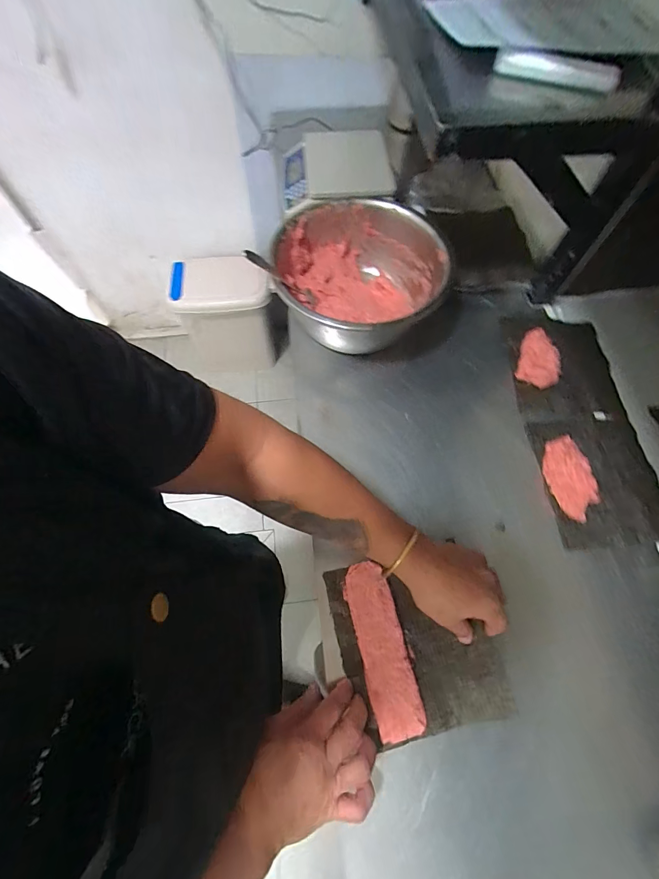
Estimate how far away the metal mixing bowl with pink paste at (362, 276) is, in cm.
62.9
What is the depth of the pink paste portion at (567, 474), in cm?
53.3
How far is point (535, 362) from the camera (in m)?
0.62
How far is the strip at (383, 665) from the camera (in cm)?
45.2
